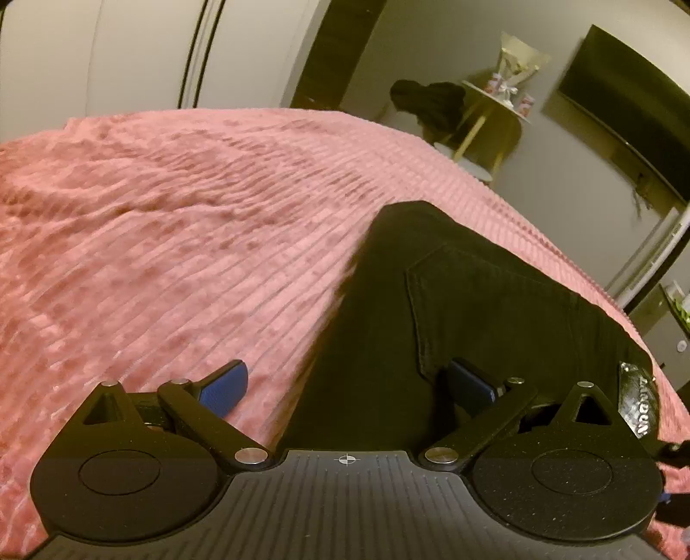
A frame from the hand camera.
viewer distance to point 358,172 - 418 millimeters
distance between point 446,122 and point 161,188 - 1819 millimeters
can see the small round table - yes
